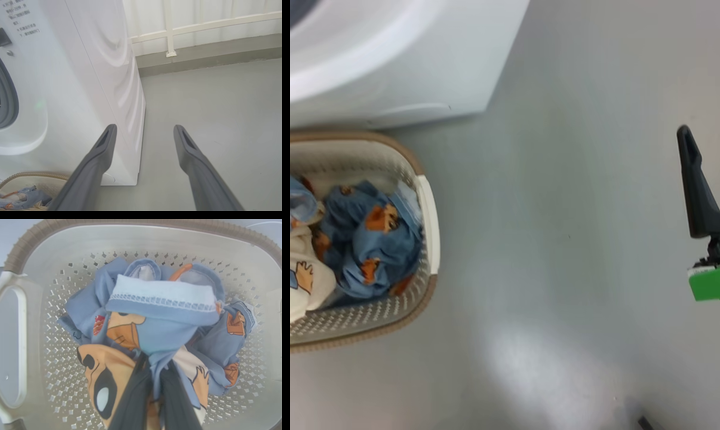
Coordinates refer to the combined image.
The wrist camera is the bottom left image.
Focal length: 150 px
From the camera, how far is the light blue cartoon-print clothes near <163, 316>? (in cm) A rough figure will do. Approx. 8 cm
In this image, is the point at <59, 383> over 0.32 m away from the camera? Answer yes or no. No
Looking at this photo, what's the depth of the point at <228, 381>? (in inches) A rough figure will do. Approx. 6 in
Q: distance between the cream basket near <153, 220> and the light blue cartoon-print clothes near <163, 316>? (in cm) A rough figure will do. Approx. 12 cm
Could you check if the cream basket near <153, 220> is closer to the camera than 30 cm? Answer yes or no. Yes
